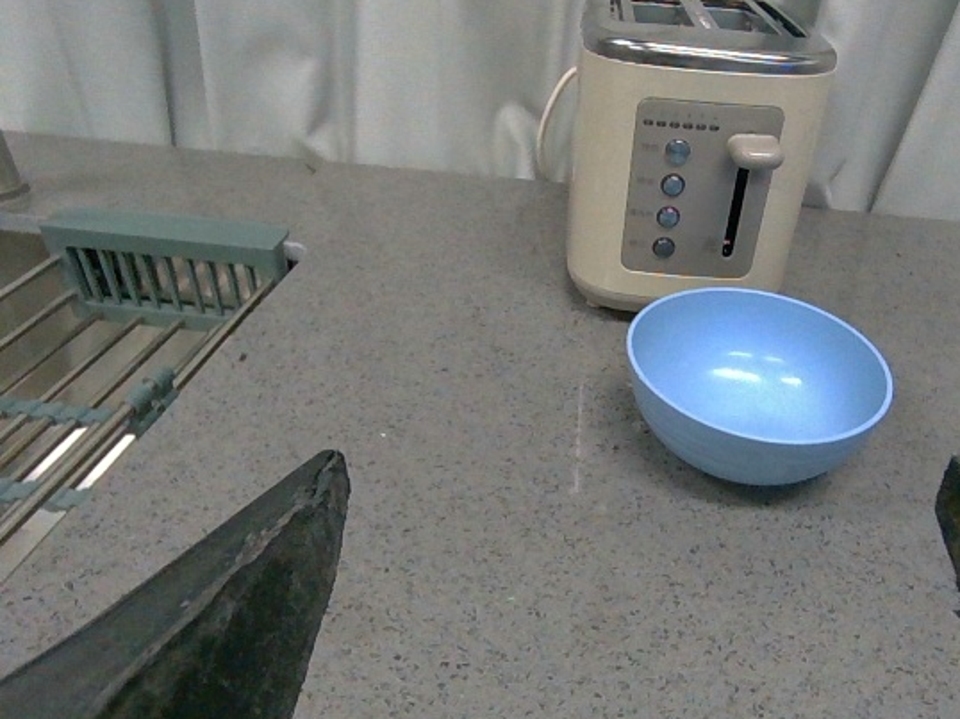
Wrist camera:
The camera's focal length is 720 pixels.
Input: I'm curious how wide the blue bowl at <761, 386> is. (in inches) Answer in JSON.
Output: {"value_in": 5.1}
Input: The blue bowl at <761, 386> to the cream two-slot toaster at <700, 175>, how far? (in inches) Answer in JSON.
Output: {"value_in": 5.1}
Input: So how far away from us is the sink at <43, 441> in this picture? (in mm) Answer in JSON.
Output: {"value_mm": 481}
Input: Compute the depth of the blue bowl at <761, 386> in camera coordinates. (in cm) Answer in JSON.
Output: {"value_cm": 42.3}
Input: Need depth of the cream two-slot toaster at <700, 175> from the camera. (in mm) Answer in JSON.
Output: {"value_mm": 424}
